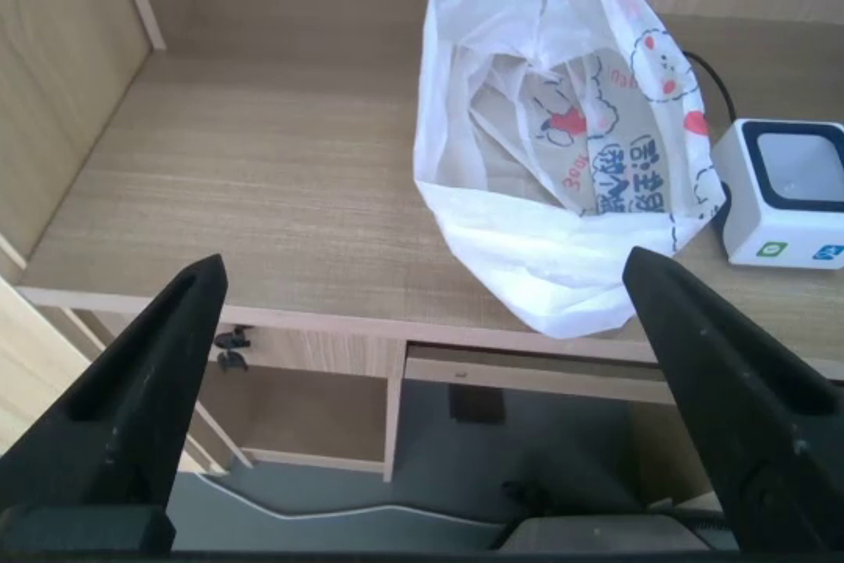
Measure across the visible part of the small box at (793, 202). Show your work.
Physical size ≈ 12.2 cm
Endpoints: (793, 122), (793, 266)
Apparent size = 266 - 122 = 144 px
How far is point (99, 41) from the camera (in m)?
0.498
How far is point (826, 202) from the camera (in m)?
0.402
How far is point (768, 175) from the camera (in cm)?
41.3
